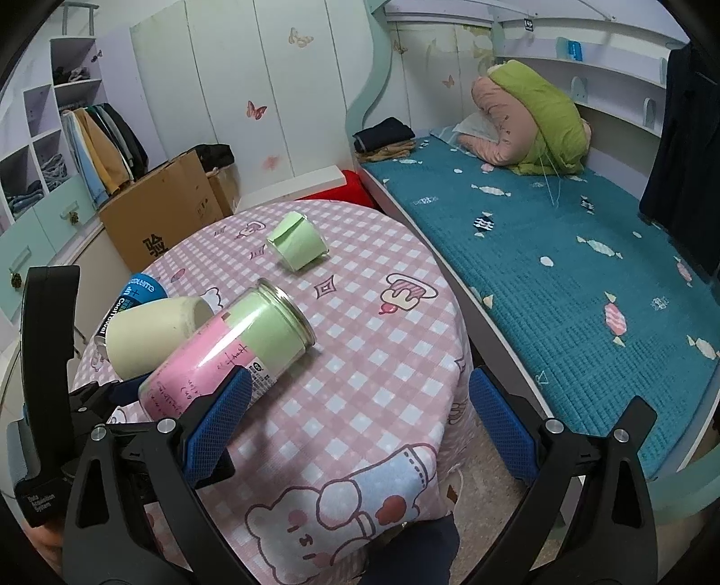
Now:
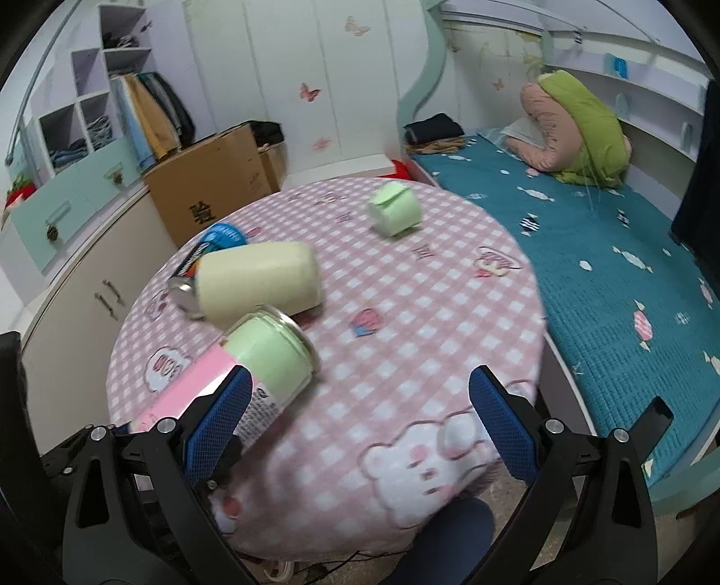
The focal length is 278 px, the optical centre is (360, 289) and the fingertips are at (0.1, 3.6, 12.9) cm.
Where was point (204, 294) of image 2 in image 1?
[111, 354]
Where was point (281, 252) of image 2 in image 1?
[168, 310]
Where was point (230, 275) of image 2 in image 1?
[130, 335]
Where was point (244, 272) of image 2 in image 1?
[141, 332]
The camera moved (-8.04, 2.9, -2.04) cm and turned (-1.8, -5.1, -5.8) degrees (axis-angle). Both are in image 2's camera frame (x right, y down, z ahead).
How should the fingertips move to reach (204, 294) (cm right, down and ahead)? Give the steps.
Same point in image 1: (111, 354)
Lens distortion: too large to triangulate
Depth by eye ~ 21.4 cm
Right of the camera ~ -13.6 cm
Down from the camera ~ 0.4 cm
Offset = (right, down, depth) - fingertips = (-13.6, 0.4, 21.4) - (0.1, 3.6, 12.9) = (-13.7, -3.2, 8.5) cm
Is that point where the fingertips would close? no
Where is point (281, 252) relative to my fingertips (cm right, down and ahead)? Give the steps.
Same point in image 1: (168, 310)
Lens distortion: too large to triangulate
Depth by eye ~ 22.8 cm
Right of the camera ~ -6.8 cm
Down from the camera ~ -3.2 cm
Offset = (right, down, depth) - fingertips = (-6.8, -3.2, 22.8) - (0.1, 3.6, 12.9) = (-6.9, -6.8, 9.9) cm
Is that point where the fingertips would close? no
